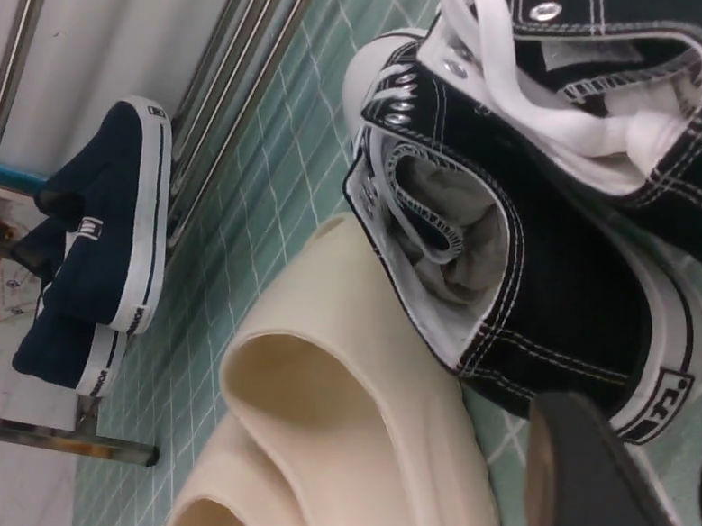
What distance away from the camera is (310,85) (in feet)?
2.106

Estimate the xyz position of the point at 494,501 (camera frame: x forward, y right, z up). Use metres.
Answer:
(0.341, 0.059, -0.098)

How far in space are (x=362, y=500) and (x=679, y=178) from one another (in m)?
0.241

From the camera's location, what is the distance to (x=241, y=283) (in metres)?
0.665

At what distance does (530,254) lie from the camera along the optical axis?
263 mm

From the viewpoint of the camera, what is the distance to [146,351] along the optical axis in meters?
0.878

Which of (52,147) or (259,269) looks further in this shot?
(52,147)

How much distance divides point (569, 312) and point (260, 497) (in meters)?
0.219

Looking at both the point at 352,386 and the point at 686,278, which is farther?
the point at 352,386

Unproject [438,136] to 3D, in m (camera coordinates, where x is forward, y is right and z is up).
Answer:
(0.309, 0.033, 0.048)

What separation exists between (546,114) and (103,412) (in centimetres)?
83.6

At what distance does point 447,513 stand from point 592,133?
16.3 cm

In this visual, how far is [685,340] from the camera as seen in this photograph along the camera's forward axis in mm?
273

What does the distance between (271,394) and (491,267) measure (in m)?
0.149

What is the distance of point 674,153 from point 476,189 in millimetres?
124

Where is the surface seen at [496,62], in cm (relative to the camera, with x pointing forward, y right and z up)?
(27.4, 4.8, 6.6)

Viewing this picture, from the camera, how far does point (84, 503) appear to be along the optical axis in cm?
95.5

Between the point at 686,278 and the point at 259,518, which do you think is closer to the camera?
the point at 686,278

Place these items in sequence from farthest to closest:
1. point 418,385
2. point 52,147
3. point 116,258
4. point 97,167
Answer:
point 52,147 → point 97,167 → point 116,258 → point 418,385

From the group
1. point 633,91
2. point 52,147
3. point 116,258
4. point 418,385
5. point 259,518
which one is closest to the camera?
point 633,91

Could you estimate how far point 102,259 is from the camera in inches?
23.37

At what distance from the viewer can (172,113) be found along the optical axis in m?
0.831

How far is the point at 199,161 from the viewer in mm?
688
